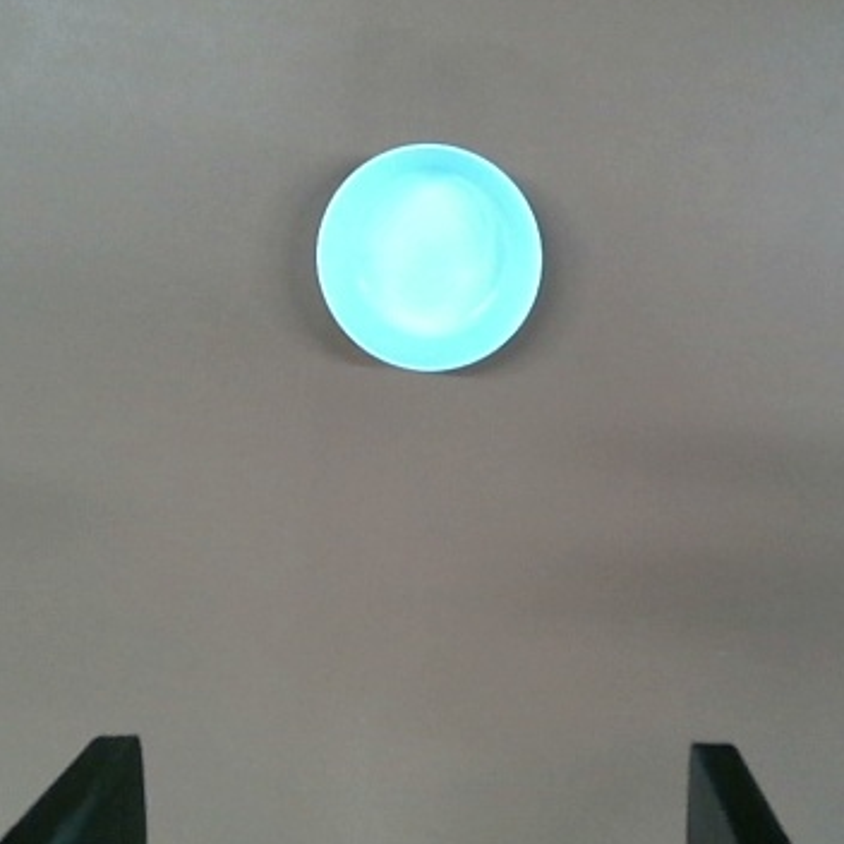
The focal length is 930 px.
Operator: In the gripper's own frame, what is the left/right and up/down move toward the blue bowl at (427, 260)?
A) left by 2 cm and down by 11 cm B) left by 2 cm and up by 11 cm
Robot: B
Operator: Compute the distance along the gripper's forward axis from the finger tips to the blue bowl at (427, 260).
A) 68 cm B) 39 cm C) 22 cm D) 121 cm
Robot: B
